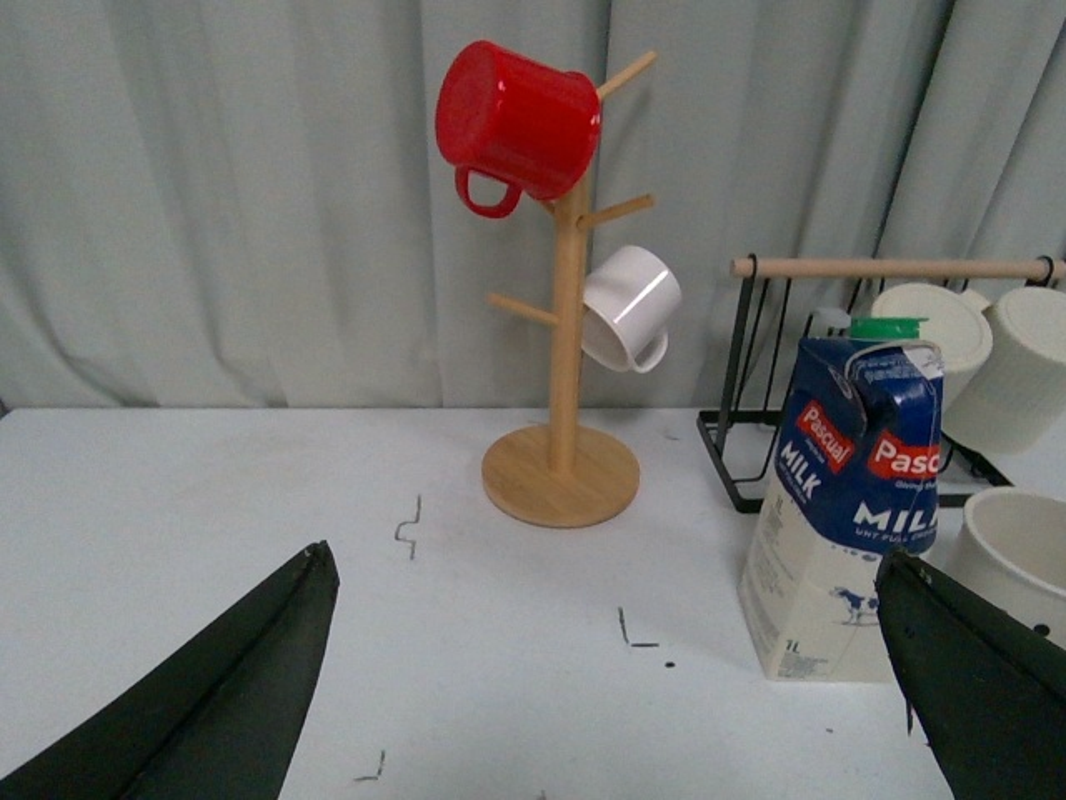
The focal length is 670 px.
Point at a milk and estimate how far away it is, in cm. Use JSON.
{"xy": [848, 502], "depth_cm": 30.4}
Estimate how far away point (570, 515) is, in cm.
48.0
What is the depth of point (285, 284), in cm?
52.6
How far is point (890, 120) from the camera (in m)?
0.490
